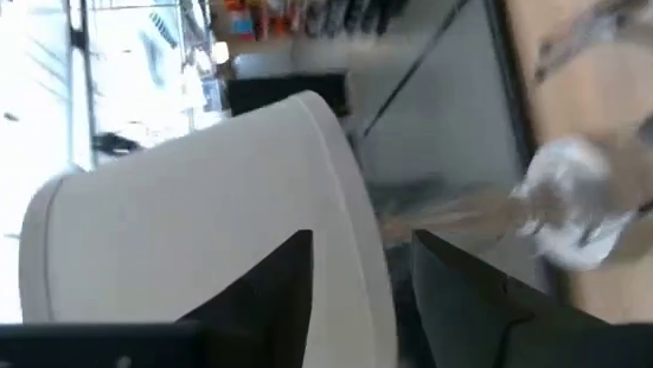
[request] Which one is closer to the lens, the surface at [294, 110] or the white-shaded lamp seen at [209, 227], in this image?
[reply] the white-shaded lamp seen at [209, 227]
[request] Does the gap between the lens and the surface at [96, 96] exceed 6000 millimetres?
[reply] no
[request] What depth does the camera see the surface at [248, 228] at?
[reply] 229 millimetres
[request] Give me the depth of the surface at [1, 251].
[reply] 2604 millimetres
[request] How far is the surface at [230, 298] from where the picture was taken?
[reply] 66 millimetres
